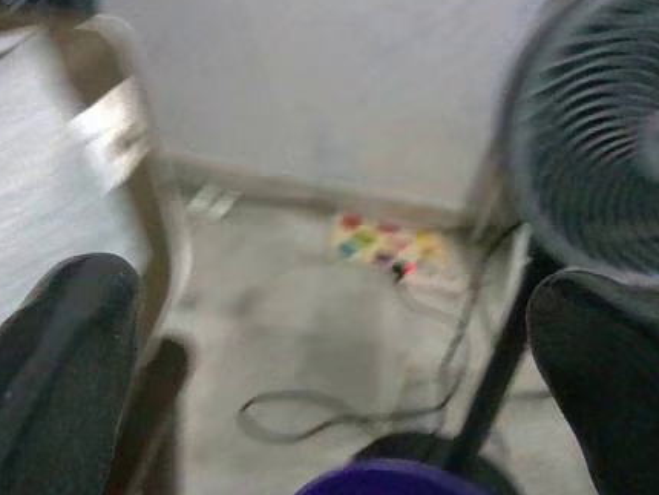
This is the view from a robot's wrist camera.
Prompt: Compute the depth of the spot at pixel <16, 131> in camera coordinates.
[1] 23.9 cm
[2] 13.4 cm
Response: 1

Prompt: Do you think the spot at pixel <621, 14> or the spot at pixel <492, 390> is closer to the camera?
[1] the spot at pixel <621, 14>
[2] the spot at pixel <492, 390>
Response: 1

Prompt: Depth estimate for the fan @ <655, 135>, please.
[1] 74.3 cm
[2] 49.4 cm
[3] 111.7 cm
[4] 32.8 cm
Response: 2

